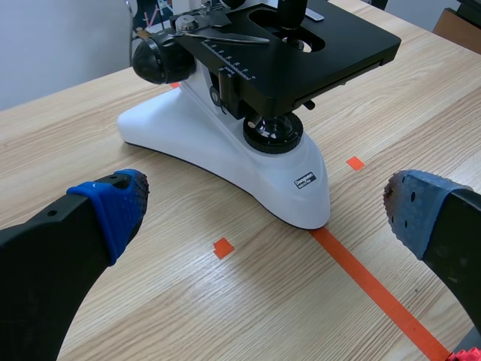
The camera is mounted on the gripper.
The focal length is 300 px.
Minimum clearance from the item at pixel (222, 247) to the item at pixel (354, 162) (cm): 20
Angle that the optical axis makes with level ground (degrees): 52
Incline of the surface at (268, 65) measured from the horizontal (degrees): 4
